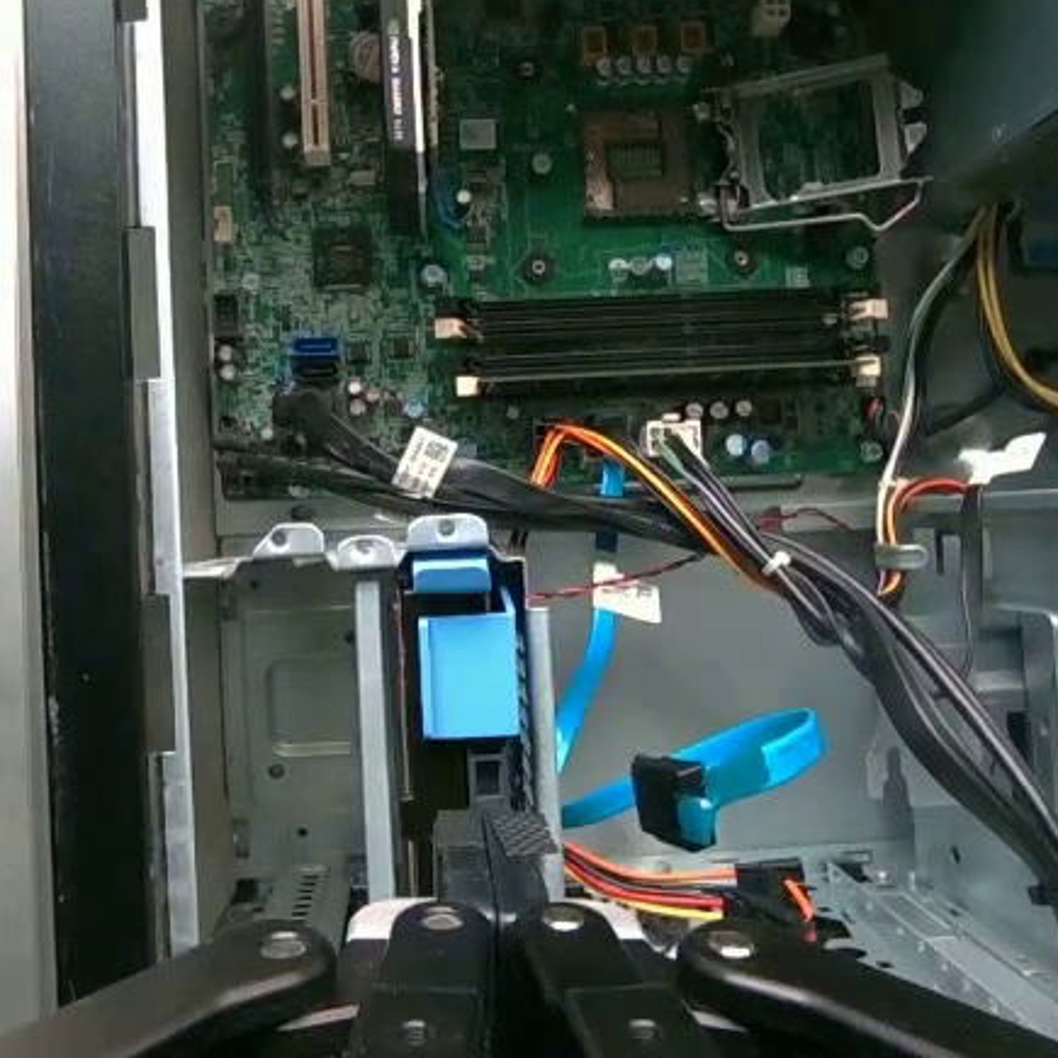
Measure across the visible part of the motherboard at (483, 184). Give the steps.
Actual size ≈ 24.9 cm
Opposite edges: (210, 184), (918, 184)
Size in pixels = 918 - 210 = 708 px
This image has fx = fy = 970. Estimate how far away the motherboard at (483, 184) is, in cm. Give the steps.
Distance from the camera = focal length · actual size / size in pixels = 970 · 24.9 / 708 = 34.1 cm
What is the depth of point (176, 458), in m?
0.200
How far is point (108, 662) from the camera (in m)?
0.190
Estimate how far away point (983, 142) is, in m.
0.297
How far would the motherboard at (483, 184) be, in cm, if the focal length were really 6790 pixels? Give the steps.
Distance from the camera = focal length · actual size / size in pixels = 6790 · 24.9 / 708 = 238.8 cm
